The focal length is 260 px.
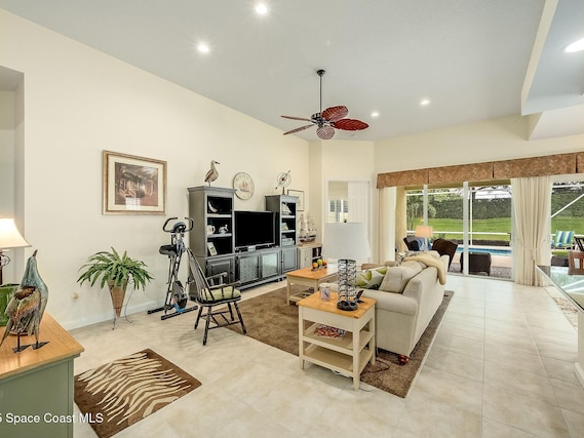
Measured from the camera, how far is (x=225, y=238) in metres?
4.59

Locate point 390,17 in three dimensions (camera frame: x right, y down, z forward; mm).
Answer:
(1002, -2048, 2689)

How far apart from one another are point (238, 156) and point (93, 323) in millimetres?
3424

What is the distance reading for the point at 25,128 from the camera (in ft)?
9.15

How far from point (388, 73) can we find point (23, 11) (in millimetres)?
4193

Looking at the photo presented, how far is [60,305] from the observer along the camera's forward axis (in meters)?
3.01

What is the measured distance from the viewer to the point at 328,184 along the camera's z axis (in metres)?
7.13

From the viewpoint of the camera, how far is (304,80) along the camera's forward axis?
3.91 meters

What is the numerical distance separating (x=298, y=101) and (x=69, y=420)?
4.63 m

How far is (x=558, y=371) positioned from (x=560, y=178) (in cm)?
428

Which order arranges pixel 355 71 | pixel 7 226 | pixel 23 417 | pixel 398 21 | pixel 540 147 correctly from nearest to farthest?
1. pixel 23 417
2. pixel 7 226
3. pixel 398 21
4. pixel 355 71
5. pixel 540 147

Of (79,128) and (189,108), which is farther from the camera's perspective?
(189,108)

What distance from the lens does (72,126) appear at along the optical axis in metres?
3.10

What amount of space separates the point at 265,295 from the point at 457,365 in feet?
9.16

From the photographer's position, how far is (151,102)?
3.80 meters

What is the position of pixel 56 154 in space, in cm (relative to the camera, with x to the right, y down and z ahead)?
(-266, -73, 300)

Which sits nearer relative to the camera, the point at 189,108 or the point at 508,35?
the point at 508,35

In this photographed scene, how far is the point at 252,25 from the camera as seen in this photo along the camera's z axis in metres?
2.79

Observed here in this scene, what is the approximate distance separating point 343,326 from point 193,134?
12.4ft

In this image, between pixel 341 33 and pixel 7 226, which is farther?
pixel 341 33

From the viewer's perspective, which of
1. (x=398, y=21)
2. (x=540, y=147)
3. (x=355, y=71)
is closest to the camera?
(x=398, y=21)

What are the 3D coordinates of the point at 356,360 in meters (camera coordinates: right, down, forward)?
(0.49, 1.08, 2.02)

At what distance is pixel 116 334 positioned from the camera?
9.71ft
